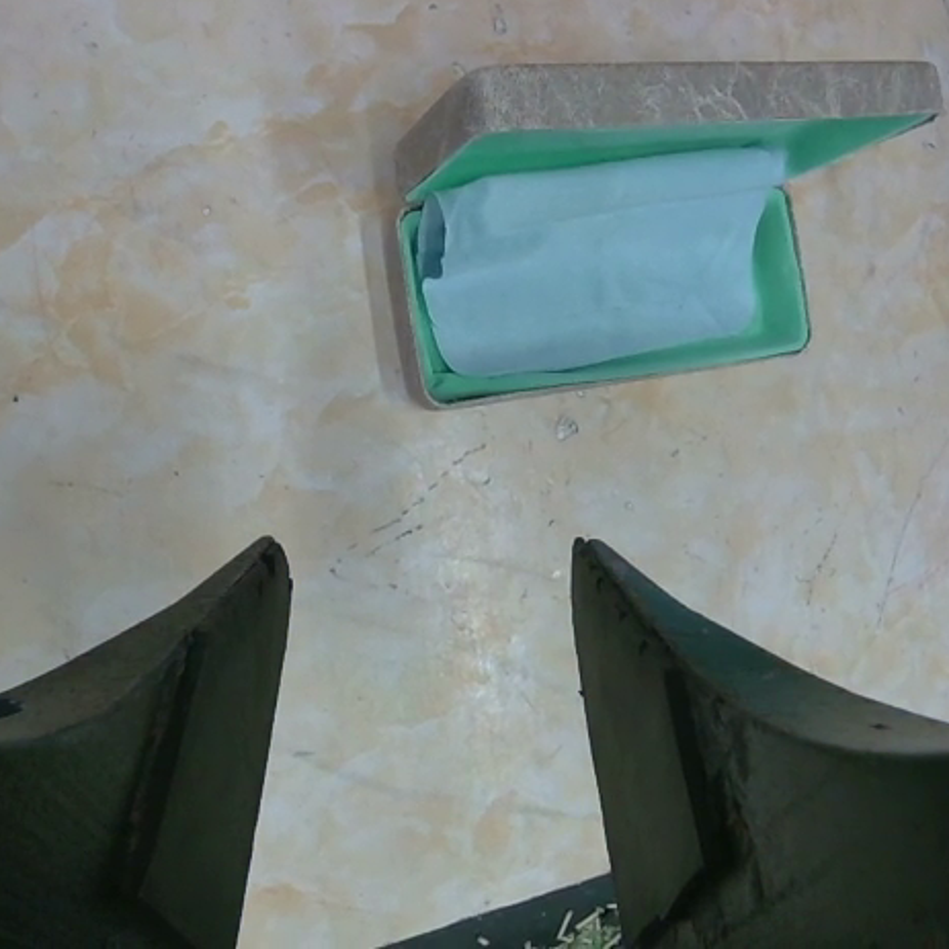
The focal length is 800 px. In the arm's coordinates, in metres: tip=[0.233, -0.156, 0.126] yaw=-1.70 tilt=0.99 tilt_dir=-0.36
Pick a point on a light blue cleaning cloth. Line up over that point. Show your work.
Light blue cleaning cloth: at (554, 271)
Going straight down, the gripper lands at: (319, 544)
Error right in the image ≈ 0.081 m
Error up in the image ≈ 0.094 m
Image right, in the arm's axes = (cos(yaw), sin(yaw)) = (cos(-1.70), sin(-1.70)) = (-0.129, -0.992)
Image up, in the arm's axes = (-sin(yaw), cos(yaw)) = (0.992, -0.129)
Move = error right × image right + error up × image up = 0.081 × (-0.129, -0.992) + 0.094 × (0.992, -0.129) = (0.083, -0.092) m
New position = tip + move = (0.233, -0.156) + (0.083, -0.092) = (0.316, -0.248) m
Distance to move = √(0.083² + (-0.092)²) = 0.124 m
Lined up before moving (within 0.02 m)? 0.124 ≥ 0.02, so no
